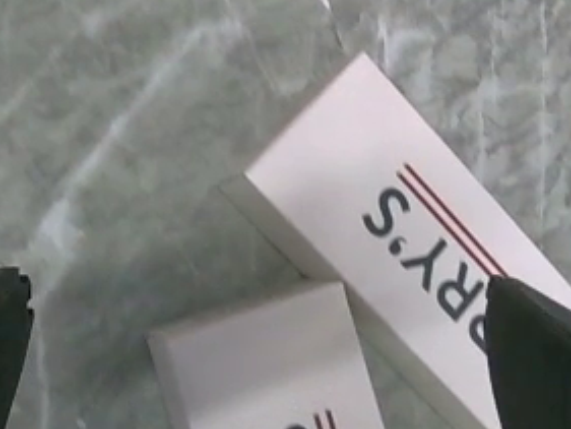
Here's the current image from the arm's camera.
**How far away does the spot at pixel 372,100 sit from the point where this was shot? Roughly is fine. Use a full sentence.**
Relative to the camera, the spot at pixel 372,100 sits at a depth of 25 centimeters.

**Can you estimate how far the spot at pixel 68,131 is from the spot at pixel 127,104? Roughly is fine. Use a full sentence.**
The Euclidean distance from the spot at pixel 127,104 to the spot at pixel 68,131 measures 2 centimeters.

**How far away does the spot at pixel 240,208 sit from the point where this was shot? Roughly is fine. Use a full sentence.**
In this image, the depth of the spot at pixel 240,208 is roughly 26 centimeters.

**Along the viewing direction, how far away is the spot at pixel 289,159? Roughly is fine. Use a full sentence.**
The estimated depth of the spot at pixel 289,159 from the camera is 24 centimeters.

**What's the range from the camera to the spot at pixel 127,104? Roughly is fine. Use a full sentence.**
Seen from the camera, the spot at pixel 127,104 lies at a depth of 25 centimeters.

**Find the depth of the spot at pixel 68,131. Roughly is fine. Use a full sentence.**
The spot at pixel 68,131 sits 25 centimeters from the camera.

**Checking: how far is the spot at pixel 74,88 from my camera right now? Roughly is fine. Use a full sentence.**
The z-distance from the camera to the spot at pixel 74,88 is 25 centimeters.

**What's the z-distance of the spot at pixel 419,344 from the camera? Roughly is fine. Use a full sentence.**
The camera's distance to the spot at pixel 419,344 comes out to 25 centimeters.

